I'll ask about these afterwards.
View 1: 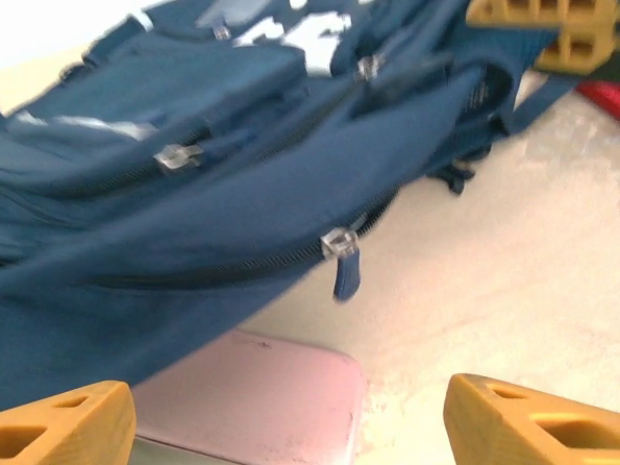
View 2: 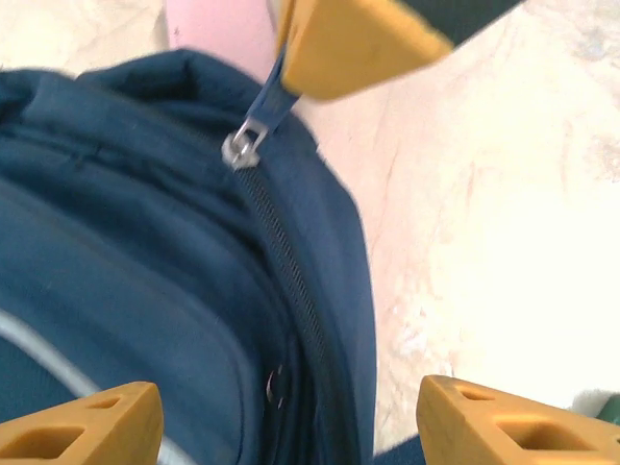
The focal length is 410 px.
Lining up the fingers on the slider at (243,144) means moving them 1.3 cm to the left and 4.5 cm up.
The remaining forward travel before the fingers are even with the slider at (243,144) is 5.8 cm.
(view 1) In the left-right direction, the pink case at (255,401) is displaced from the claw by 1.8 cm to the left.
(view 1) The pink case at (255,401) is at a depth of 24.8 cm.
